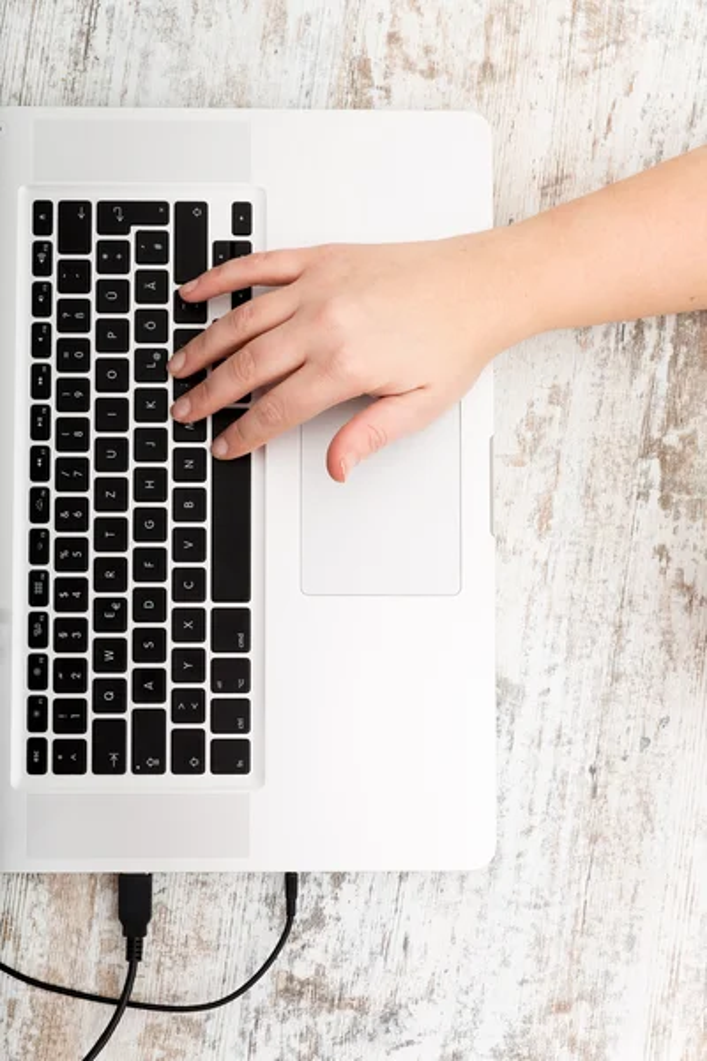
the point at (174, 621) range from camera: 66.4 cm
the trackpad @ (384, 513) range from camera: 67.0 cm
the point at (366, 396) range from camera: 67.0 cm
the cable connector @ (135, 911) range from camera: 68.9 cm
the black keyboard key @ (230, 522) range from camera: 66.4 cm
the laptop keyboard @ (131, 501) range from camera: 66.4 cm
